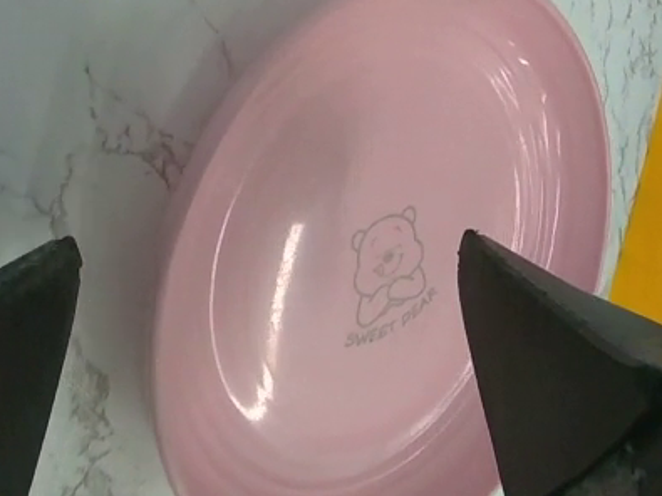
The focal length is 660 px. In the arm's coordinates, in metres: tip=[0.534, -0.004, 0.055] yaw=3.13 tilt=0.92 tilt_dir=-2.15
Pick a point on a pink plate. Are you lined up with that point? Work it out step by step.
Pink plate: pixel (428, 109)
Spot straight below the gripper: (195, 225)
Gap right in the image ~ 0.093 m
Gap up in the image ~ 0.028 m
Image right, in the arm's axes = (cos(yaw), sin(yaw)) = (cos(3.13), sin(3.13)) = (-1.000, 0.012)
Image up, in the arm's axes = (-sin(yaw), cos(yaw)) = (-0.012, -1.000)
Move = gap right * image right + gap up * image up = 0.093 * (-1.000, 0.012) + 0.028 * (-0.012, -1.000) = (-0.093, -0.027) m
Goal = tip + move = (0.534, -0.004) + (-0.093, -0.027) = (0.441, -0.031) m
Length of the move = sqrt((-0.093)**2 + (-0.027)**2) = 0.097 m
Lined up (within 0.02 m)? 0.097 >= 0.02, so no
